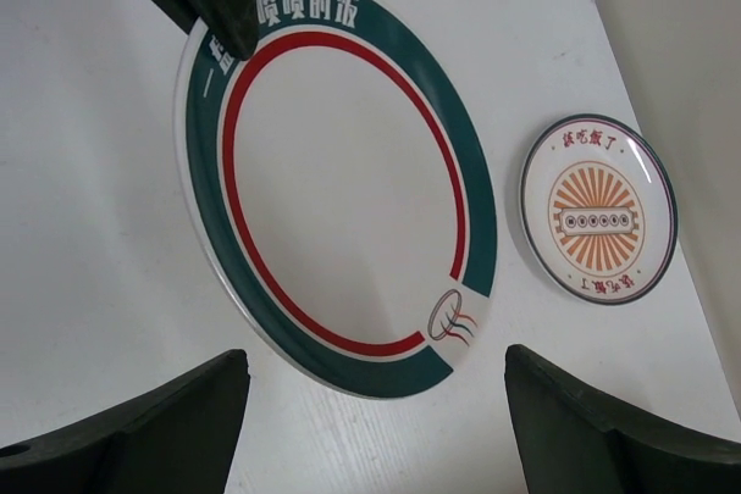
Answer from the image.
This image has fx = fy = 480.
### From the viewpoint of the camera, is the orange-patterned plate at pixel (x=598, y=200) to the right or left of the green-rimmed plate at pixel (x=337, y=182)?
right

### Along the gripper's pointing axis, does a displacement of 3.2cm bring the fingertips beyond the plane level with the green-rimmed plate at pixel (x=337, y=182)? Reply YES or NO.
NO

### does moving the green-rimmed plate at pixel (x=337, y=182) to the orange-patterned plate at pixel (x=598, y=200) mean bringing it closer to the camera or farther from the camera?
farther

